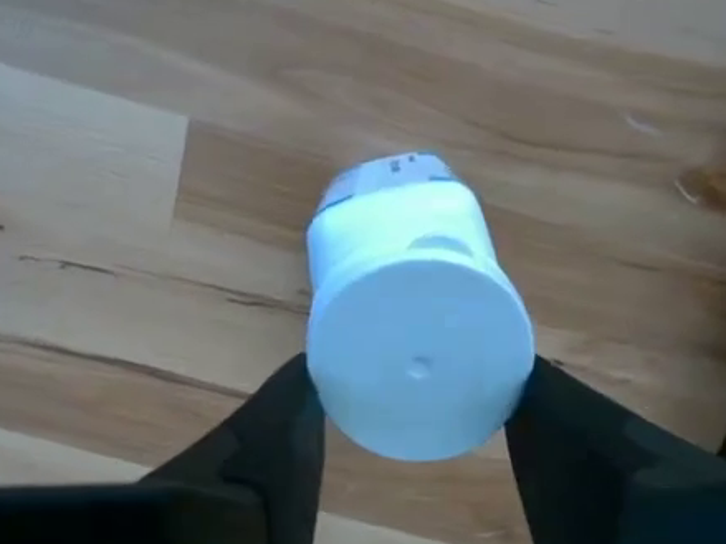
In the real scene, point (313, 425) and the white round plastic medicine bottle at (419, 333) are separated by 1.0 in, point to point.
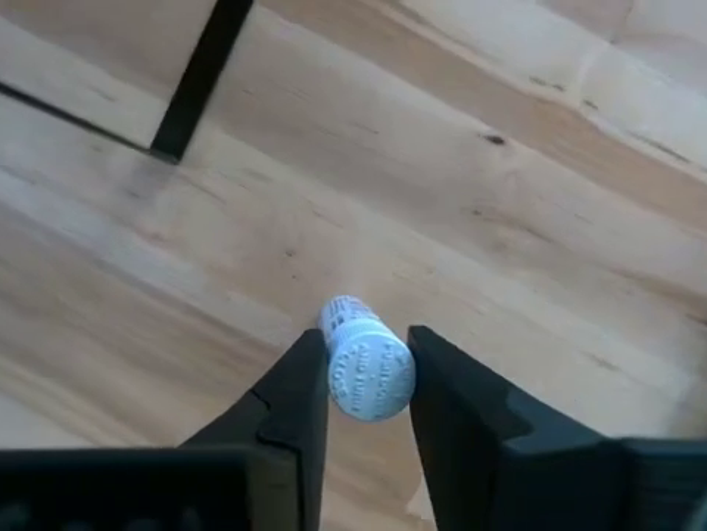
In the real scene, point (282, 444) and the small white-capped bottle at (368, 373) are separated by 1.5 in, point to point.
